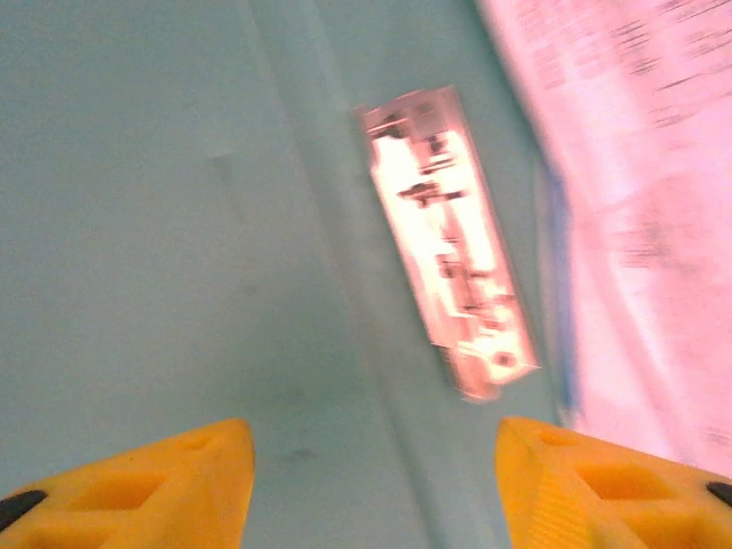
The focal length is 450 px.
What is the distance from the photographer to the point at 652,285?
0.529ft

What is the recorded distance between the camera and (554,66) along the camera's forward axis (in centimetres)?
16.0

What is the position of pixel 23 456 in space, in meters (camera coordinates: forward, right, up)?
(0.127, -0.098, -0.052)

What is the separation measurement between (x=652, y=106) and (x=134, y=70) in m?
0.180

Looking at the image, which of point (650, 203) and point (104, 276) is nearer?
point (104, 276)

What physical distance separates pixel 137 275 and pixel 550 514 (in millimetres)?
122

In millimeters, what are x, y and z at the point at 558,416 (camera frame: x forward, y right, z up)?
(154, 66, -49)

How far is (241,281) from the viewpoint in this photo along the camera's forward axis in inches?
5.46

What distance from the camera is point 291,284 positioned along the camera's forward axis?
141 mm

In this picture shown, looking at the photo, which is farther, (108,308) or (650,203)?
(650,203)

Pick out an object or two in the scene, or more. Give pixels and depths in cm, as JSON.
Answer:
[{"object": "blue edge strip", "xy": [557, 286], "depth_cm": 15.6}, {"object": "shiny metal clip", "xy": [448, 240], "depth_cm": 14.8}]

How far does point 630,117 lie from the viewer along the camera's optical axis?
16.4cm

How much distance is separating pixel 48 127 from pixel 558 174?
0.164 meters

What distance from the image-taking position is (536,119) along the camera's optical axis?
6.21 inches

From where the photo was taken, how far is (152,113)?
0.136 metres

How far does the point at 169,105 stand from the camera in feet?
0.451
